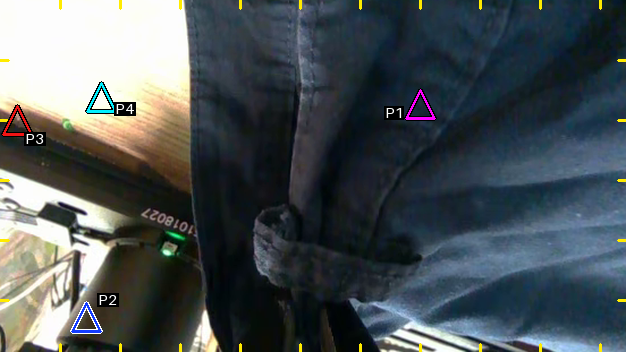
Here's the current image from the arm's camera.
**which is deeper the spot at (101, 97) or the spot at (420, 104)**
the spot at (101, 97)

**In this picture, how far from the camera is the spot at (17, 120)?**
approximately 19.1 cm

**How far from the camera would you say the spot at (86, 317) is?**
approximately 18.7 cm

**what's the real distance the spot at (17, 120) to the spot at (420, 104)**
approximately 20.4 cm

